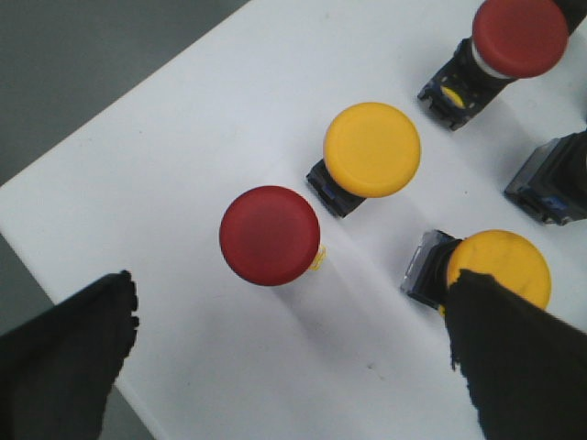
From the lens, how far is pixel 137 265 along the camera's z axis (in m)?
0.24

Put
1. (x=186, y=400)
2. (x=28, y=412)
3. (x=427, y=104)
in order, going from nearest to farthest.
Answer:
(x=28, y=412), (x=186, y=400), (x=427, y=104)

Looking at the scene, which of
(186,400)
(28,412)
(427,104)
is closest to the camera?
(28,412)

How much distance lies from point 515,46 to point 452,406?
176 millimetres

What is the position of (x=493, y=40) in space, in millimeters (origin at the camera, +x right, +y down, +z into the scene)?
(80, -64, 182)

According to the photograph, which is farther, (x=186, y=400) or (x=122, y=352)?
(x=186, y=400)

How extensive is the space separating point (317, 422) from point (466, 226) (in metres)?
0.13

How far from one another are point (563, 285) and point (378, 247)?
101 mm

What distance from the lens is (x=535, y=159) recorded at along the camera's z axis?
0.24 m

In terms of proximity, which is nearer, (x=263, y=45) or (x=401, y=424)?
(x=401, y=424)

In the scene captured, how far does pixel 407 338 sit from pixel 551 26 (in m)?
0.16

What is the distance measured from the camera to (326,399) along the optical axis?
23.3cm

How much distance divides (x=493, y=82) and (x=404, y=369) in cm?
14.9

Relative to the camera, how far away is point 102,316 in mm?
96

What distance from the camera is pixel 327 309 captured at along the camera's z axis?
9.42 inches

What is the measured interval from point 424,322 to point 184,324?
12.6cm

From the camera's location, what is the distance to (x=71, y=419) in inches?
3.29

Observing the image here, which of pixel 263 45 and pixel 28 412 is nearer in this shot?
pixel 28 412

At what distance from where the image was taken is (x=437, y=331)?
0.784 feet

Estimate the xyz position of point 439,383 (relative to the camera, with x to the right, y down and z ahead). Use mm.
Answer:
(76, 96, 235)

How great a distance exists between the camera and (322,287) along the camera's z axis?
9.48 inches

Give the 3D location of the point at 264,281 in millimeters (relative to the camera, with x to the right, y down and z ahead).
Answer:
(-11, 31, 167)

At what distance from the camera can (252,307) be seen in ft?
0.78
